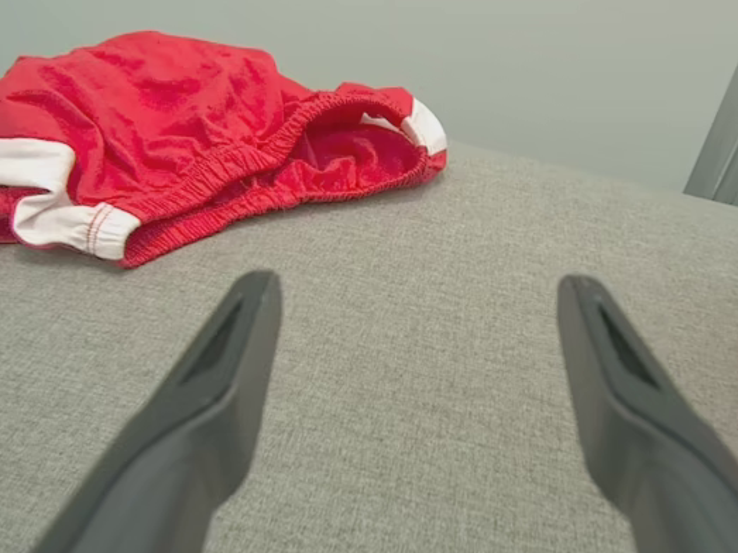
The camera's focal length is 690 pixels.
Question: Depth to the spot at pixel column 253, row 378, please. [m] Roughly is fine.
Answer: roughly 0.09 metres

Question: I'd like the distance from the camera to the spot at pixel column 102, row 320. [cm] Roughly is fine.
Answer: roughly 28 centimetres

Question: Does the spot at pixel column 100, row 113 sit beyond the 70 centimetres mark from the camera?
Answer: nope

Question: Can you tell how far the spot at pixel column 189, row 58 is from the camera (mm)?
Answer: roughly 392 millimetres

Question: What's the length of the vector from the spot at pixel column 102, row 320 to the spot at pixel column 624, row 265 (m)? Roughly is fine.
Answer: roughly 0.25 metres

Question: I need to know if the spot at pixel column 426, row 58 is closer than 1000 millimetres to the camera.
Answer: yep

